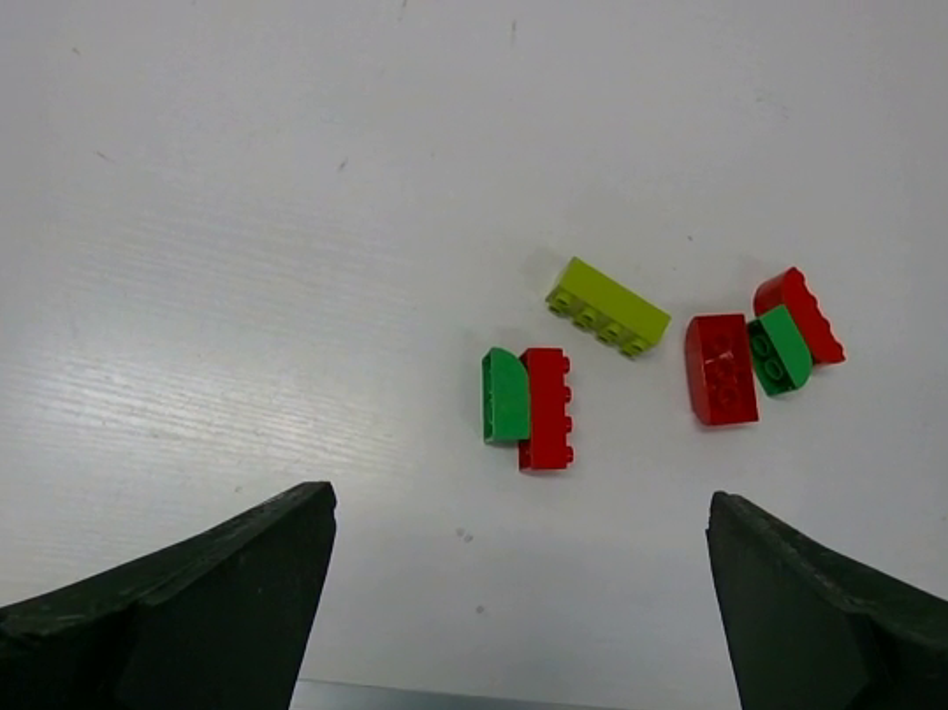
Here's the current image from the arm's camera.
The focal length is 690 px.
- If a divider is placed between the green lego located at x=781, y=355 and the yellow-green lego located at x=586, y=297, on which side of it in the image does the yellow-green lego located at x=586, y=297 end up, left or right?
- left
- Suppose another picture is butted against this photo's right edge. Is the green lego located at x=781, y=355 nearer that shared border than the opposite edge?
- yes
